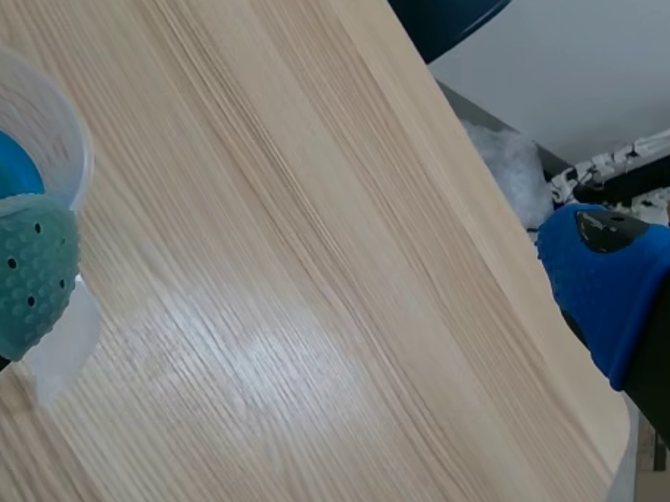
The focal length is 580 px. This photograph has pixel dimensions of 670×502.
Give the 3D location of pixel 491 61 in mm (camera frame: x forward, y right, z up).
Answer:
(1441, 404, 492)

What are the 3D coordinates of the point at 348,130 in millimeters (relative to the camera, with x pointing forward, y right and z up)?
(437, 10, 93)

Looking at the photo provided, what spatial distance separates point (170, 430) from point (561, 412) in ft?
1.11

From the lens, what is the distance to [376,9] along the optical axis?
493 mm

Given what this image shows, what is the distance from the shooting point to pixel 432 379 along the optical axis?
16.57 inches

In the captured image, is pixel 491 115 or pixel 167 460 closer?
pixel 167 460

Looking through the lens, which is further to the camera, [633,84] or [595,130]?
[595,130]

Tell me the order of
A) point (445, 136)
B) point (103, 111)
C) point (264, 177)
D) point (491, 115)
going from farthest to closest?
point (491, 115), point (445, 136), point (264, 177), point (103, 111)

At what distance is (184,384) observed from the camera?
319mm

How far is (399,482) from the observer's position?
1.252ft

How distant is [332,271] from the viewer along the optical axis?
0.40 m

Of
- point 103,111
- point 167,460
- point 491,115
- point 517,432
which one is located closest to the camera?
point 167,460

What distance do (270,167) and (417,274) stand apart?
13.9 centimetres

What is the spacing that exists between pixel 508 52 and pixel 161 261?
130.2cm

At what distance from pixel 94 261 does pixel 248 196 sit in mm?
103

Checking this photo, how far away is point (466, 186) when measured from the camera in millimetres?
501

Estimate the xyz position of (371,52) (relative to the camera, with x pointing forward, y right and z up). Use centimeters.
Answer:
(47.6, 3.1, 16.8)

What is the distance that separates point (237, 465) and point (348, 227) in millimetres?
172

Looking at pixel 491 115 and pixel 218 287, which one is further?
pixel 491 115

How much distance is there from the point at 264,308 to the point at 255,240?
43mm

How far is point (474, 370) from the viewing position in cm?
44.7

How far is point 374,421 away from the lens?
383mm

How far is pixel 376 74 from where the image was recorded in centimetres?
47.1
